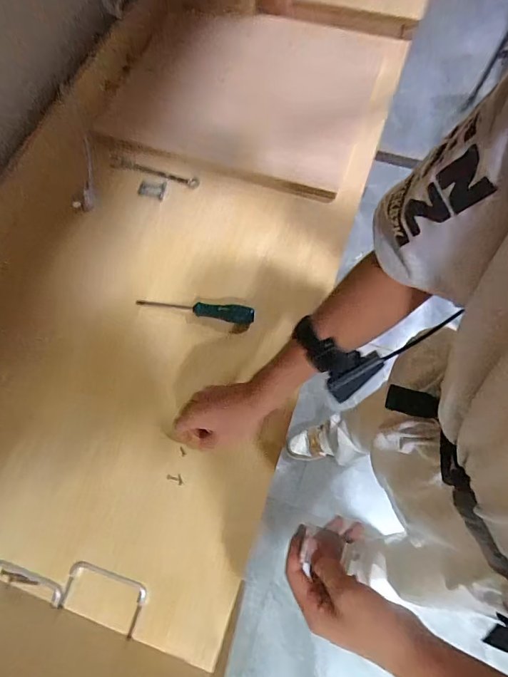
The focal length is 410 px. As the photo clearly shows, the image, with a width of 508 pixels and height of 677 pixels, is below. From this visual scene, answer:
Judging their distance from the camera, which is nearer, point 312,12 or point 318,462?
point 312,12

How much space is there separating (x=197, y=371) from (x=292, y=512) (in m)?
0.774

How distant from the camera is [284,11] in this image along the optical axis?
2.991 feet

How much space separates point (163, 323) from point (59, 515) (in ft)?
1.010

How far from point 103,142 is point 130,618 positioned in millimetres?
763

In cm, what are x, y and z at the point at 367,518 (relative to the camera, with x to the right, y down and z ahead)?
(33.9, 54.0, 122.2)

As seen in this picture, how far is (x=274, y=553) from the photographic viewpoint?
1.169m

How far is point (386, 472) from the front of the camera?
58.9cm

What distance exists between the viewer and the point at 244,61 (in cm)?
93.1

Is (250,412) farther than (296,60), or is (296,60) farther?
(296,60)

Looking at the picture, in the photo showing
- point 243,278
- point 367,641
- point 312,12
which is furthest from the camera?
point 312,12

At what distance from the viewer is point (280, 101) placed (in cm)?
99.7

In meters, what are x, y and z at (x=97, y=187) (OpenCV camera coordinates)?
(-0.294, -0.285, 0.767)

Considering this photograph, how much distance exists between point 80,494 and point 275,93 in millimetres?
957

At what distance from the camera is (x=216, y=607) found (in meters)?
0.525

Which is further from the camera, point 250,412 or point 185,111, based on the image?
point 185,111

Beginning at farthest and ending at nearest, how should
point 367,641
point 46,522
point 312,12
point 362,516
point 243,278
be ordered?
point 362,516, point 312,12, point 243,278, point 46,522, point 367,641

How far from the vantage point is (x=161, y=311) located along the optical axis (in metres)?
0.657

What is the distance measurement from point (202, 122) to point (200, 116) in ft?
0.063

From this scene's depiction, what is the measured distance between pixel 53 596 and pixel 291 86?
3.555 ft

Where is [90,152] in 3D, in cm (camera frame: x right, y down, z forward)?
(-30.0, -34.2, 75.0)

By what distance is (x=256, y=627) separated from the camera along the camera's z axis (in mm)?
1117

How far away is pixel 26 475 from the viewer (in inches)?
22.81
